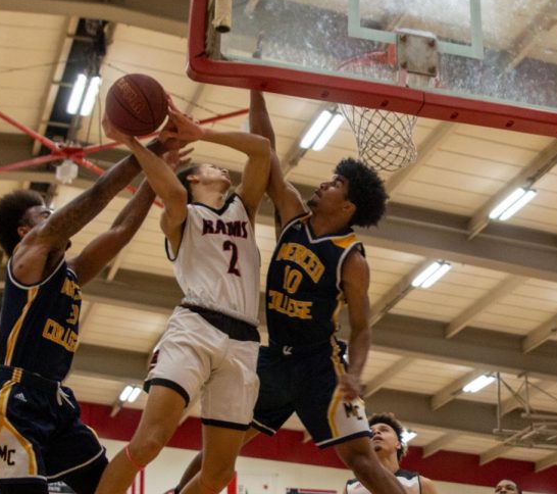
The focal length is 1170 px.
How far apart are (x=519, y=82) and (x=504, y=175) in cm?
989

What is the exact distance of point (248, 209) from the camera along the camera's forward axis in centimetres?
646

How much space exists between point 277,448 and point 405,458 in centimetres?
325

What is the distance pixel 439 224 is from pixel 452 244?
1.21 feet

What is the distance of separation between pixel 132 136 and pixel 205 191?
542 millimetres

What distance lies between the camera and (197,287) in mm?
6116

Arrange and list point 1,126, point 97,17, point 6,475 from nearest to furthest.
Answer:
point 6,475
point 97,17
point 1,126

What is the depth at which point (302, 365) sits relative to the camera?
20.6 feet

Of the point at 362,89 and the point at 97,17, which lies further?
the point at 97,17

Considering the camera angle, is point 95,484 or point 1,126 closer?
point 95,484

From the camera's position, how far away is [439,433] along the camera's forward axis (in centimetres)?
2618

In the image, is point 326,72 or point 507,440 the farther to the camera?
point 507,440

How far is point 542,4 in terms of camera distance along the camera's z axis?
7.34 m

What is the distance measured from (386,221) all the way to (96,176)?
4302 millimetres

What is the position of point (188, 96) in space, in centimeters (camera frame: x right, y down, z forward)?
(-122, -202, 1582)

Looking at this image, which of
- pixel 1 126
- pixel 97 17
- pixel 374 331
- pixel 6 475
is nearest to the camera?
pixel 6 475

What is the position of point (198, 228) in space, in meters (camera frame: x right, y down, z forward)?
(-0.42, -0.10, 6.20)

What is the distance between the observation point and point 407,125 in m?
9.81

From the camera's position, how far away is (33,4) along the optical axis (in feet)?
43.2

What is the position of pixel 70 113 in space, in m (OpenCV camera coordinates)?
(-2.78, -1.78, 15.67)

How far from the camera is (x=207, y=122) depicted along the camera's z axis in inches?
591

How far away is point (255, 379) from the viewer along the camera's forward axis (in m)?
6.09

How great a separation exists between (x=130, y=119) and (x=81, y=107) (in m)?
9.13
